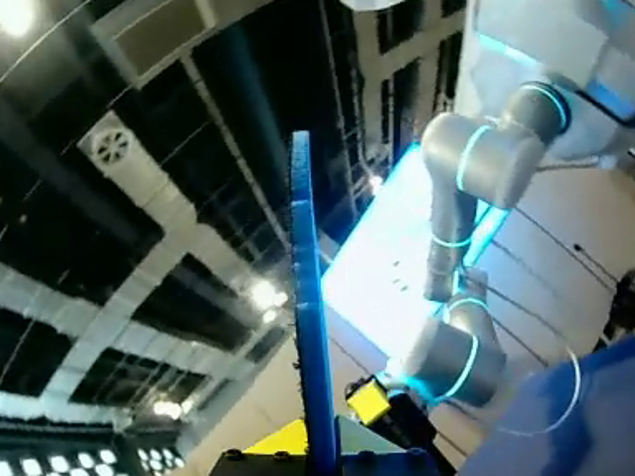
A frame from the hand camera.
- Who's closer to the camera, the spot at pixel column 164, row 362 or the spot at pixel column 217, row 47?
= spot at pixel column 217, row 47
- Okay, how far behind the blue insole located at column 308, row 339 does the spot at pixel column 159, row 227 sit? (Unit: feet) Leave out the unit.
= 12.6
- Please compare the spot at pixel column 38, row 362 and the spot at pixel column 197, row 379 and say which is nearer to the camera.
= spot at pixel column 38, row 362
- i need the depth for the spot at pixel column 245, row 243
(Unit: feet) Leave out the unit.
= 16.6
- Any idea how far the spot at pixel column 159, row 227 is from the blue insole located at column 308, row 339? (Unit: feet) Leave out the unit.
= 14.0
- Given 6.5 feet, is the spot at pixel column 152, row 42 nearer the camera than that? Answer yes or no.
= no
- Estimate the real-world distance between the spot at pixel column 152, row 42 and the spot at pixel column 245, row 243. (Unit: feet) Leave out the unit.
= 10.5
